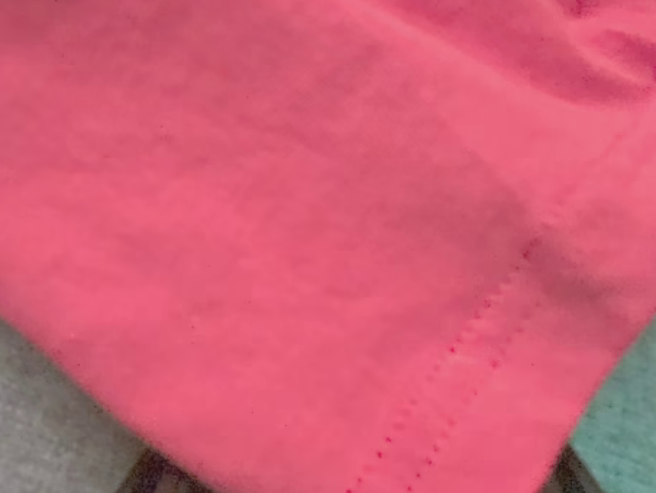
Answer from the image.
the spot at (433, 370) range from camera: 9.1 centimetres.
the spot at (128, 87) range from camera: 10.8 centimetres.
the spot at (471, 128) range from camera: 10.7 centimetres.
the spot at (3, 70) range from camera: 10.9 centimetres.
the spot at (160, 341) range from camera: 9.1 centimetres.
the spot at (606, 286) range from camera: 9.7 centimetres.
